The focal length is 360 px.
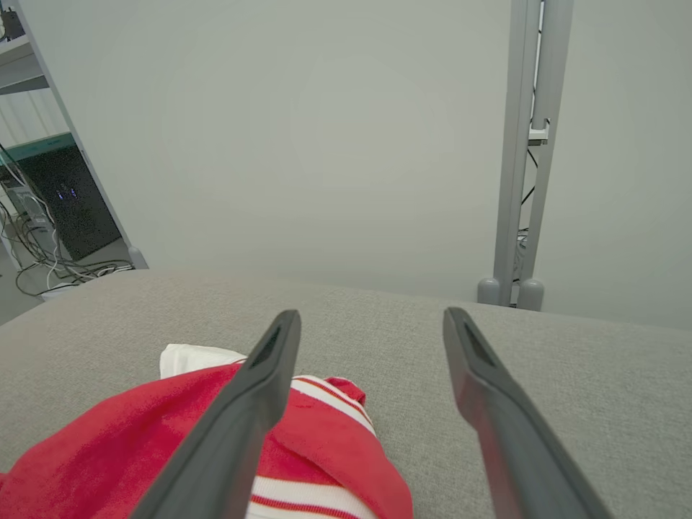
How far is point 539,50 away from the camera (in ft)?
1.558

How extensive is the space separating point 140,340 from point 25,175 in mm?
1346

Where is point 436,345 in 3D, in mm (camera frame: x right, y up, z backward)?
(80, -77, -310)

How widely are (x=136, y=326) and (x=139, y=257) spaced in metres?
0.746

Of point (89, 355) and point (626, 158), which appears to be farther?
point (626, 158)

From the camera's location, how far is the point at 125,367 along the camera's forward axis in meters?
0.347

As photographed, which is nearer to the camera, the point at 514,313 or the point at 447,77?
the point at 514,313

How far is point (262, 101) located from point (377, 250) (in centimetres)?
34.4

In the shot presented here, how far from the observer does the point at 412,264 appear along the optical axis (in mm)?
696

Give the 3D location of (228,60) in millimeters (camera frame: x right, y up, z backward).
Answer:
(-210, 354, -673)

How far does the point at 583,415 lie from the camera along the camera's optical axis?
22.1 centimetres

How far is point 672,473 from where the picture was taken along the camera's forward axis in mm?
179

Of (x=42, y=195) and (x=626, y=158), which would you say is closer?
(x=626, y=158)

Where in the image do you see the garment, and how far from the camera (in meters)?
(333, 447), 0.159 meters

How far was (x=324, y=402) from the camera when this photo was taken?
0.191 m

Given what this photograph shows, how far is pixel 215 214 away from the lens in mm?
866

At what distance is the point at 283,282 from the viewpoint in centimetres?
47.9

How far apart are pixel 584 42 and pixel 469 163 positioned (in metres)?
0.205
